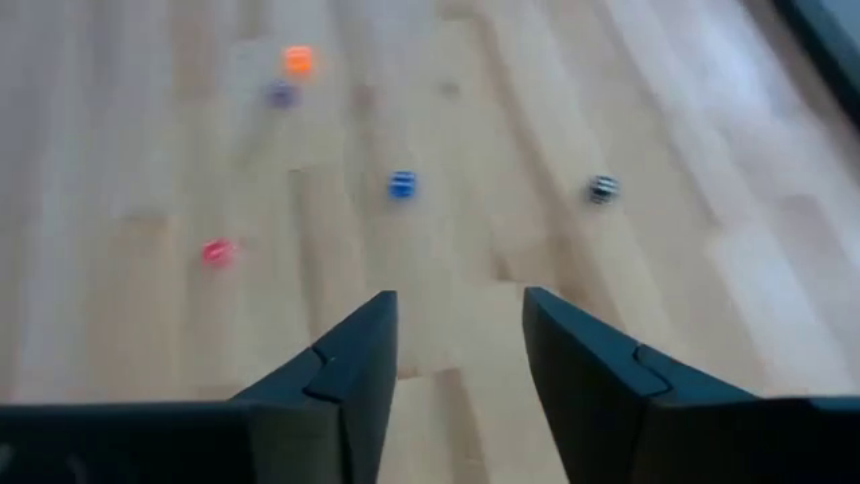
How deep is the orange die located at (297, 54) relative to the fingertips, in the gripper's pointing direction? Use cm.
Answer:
26.5 centimeters.
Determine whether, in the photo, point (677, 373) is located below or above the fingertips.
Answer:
Below.
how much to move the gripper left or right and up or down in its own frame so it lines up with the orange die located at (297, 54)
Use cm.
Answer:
Left by 11.1 centimeters, then up by 7.1 centimeters.
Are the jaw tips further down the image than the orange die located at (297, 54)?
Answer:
Yep.
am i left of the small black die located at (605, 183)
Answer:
Yep.
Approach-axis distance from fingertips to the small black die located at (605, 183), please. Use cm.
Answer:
18.5 centimeters.
